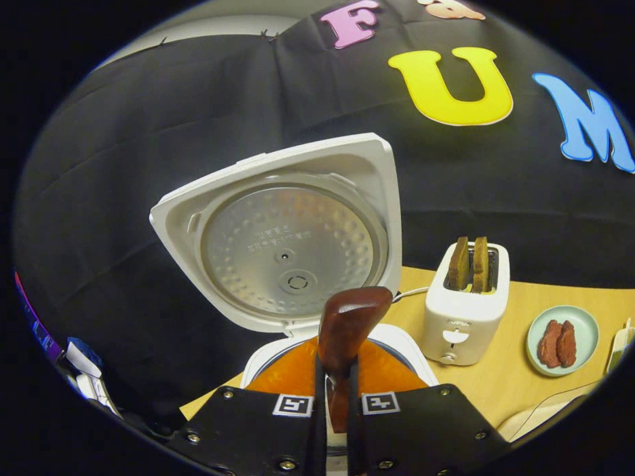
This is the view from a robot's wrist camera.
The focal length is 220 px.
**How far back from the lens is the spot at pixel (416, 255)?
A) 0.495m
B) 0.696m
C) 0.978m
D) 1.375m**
B

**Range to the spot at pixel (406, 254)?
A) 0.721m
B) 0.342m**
A

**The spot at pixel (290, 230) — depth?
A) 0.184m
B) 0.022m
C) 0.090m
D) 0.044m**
A

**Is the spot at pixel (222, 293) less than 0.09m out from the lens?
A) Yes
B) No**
B

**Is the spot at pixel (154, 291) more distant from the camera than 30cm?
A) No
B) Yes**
B

